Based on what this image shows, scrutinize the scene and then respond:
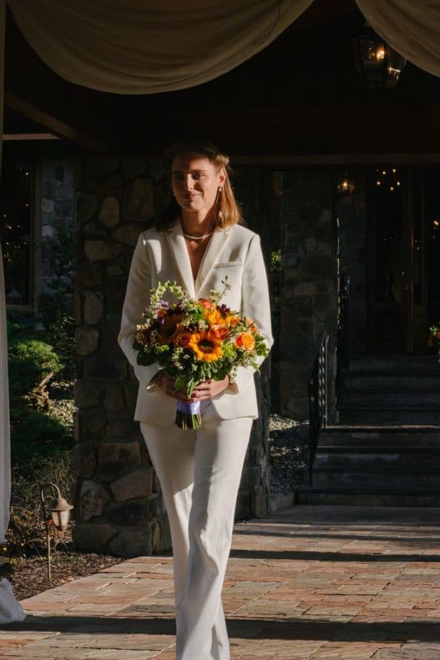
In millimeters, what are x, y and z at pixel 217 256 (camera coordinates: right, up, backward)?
(-9, 263, -6885)

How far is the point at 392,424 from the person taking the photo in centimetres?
2152

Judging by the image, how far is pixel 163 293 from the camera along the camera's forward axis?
6.76 metres

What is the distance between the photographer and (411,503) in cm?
1811

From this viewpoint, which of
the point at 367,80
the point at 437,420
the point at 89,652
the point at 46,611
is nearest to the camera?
the point at 89,652

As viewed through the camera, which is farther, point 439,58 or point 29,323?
point 29,323

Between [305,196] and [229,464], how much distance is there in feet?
63.6

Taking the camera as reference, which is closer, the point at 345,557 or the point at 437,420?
the point at 345,557

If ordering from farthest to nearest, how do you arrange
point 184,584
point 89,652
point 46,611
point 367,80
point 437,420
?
point 437,420 > point 367,80 > point 46,611 > point 89,652 > point 184,584

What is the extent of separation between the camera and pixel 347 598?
10.2 meters

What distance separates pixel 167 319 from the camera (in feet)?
21.5

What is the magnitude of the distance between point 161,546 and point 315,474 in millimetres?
6467

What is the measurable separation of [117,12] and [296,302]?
16.6m

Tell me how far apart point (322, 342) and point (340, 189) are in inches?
238

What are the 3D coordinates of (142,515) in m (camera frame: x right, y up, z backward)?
(-0.51, -1.22, -12.59)

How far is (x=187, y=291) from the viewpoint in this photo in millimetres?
6832

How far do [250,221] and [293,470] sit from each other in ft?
18.8

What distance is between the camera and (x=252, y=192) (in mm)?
15538

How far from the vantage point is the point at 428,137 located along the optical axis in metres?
11.8

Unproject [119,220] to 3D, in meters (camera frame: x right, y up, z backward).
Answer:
(-0.67, 0.73, -12.73)

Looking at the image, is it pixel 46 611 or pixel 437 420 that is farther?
pixel 437 420

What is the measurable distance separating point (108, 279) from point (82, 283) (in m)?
0.20

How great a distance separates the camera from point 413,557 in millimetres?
12740
